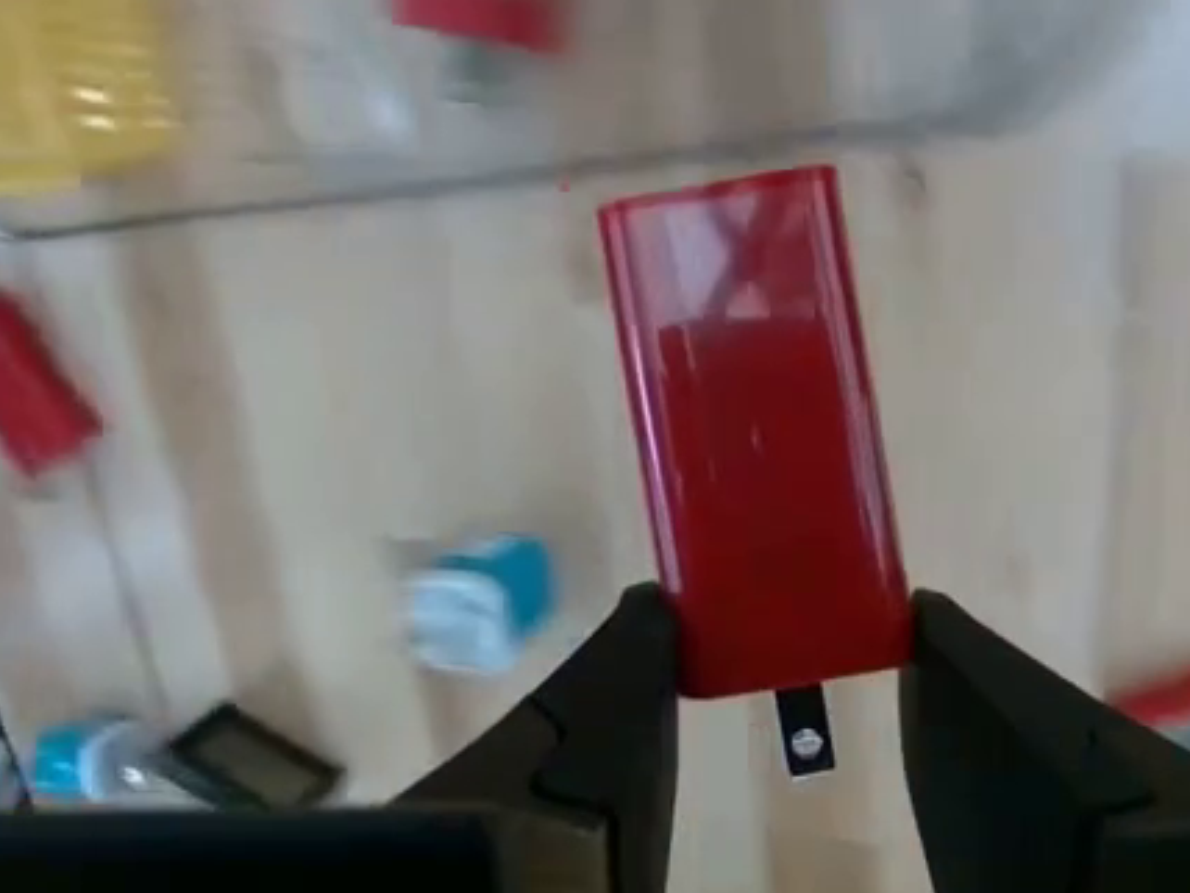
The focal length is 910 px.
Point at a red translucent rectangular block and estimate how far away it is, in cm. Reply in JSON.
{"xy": [724, 251], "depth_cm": 9.6}
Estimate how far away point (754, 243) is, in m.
0.096
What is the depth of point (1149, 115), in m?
0.229
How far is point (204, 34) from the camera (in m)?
0.283
